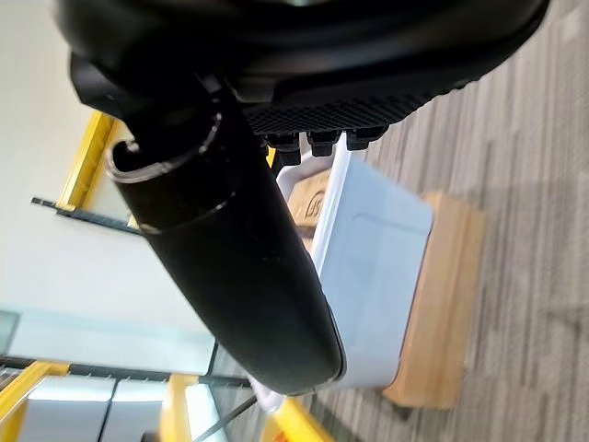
**Question:** So which is further, the point at [560, 244] or the point at [462, 288]? Return JSON.
**Answer:** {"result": "point at [462, 288]"}

**Question:** So which is further, the point at [432, 212] or the point at [276, 137]? Return JSON.
**Answer:** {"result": "point at [432, 212]"}

**Question:** So which is further, the point at [439, 285] or the point at [350, 251]? Return JSON.
**Answer:** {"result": "point at [439, 285]"}

**Question:** How far is the point at [431, 351] from me, looking through this camera in meters? No need to be exact. Return JSON.
**Answer:** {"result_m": 0.64}

**Question:** Length of the straight line joining the point at [350, 251] and the point at [439, 285] in meters? No need to be exact. Return JSON.
**Answer:** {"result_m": 0.27}

